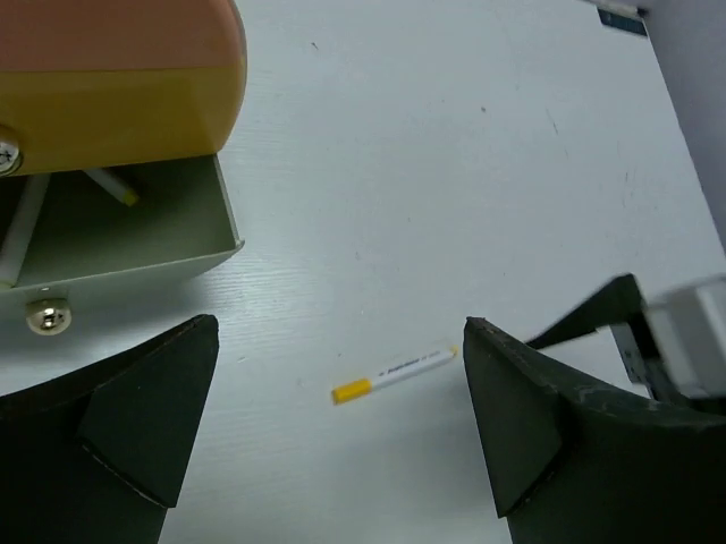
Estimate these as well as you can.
Left or right of the claw is the white stick located at (18,235)?
Answer:
left
For alignment with the small shiny drawer knob located at (49,317), what lateral step should the arm take? A rough figure will do.
Answer:
left: 7in
how far is the white stick located at (18,235) in front of gripper along the direction its pointing
A rough figure will do.
Answer:
~4in
How far away along the pointing direction is the small shiny drawer knob located at (49,317) from the gripper fingertips? A rough figure will do.
Answer:
~2in
